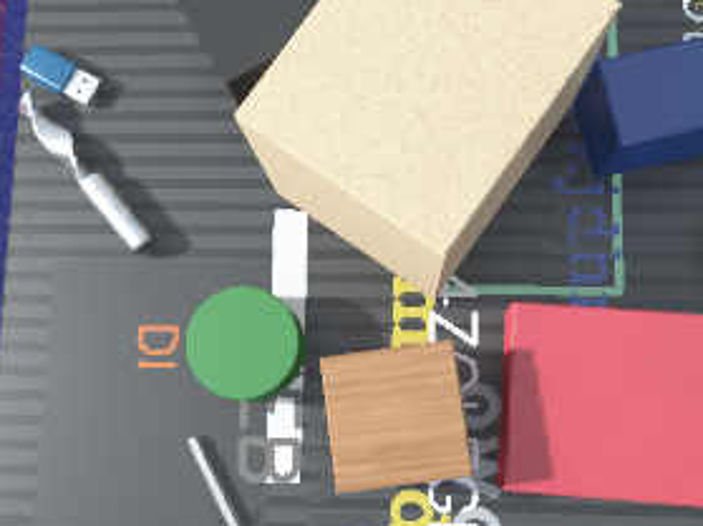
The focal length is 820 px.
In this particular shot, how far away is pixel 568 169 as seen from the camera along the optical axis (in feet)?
1.102

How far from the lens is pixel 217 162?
1.136ft

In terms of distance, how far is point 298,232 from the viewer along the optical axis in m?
0.338

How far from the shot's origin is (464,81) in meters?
0.251
